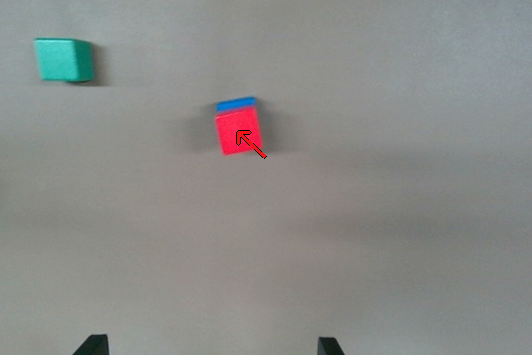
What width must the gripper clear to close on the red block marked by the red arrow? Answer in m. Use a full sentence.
The red block marked by the red arrow is roughly 0.049 meters across.
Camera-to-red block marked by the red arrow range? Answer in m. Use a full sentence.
The camera is separated from the red block marked by the red arrow by 0.428 meters.
